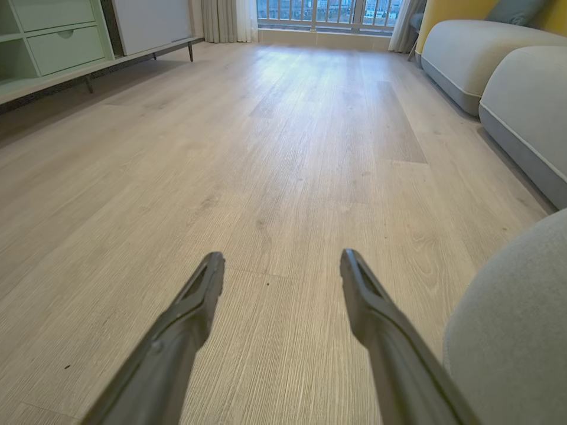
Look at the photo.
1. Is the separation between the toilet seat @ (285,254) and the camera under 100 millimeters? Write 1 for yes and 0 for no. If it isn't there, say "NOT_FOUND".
NOT_FOUND
